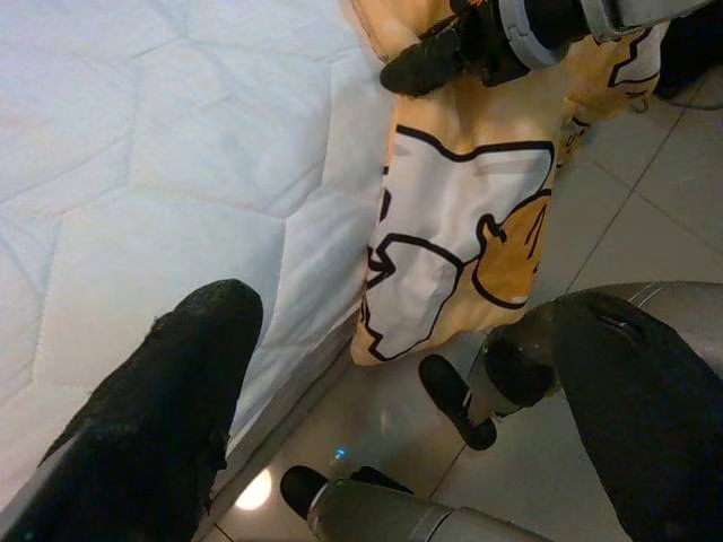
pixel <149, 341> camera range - 74 millimetres
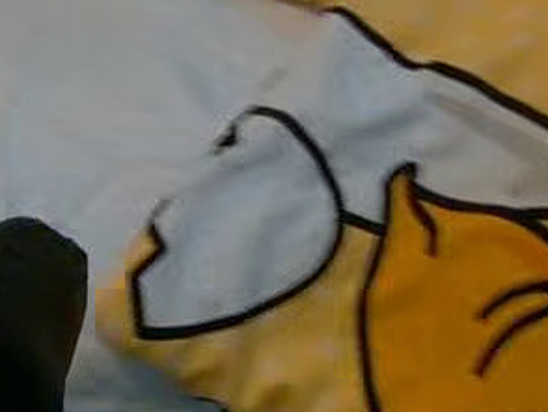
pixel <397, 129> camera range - 356 millimetres
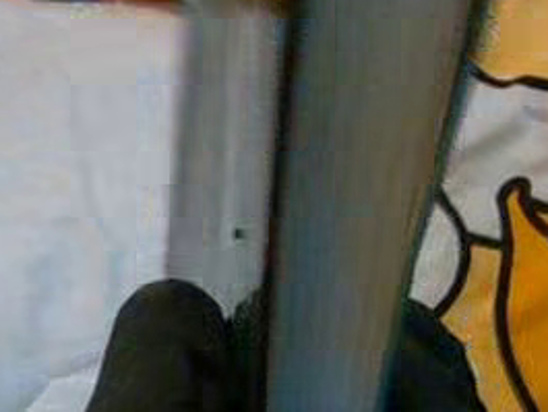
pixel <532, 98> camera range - 427 millimetres
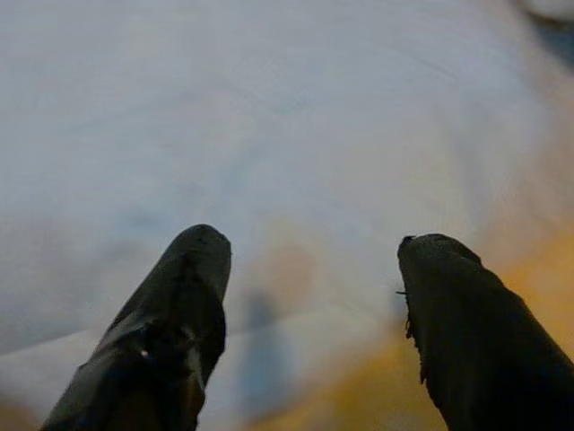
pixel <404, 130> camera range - 170 millimetres
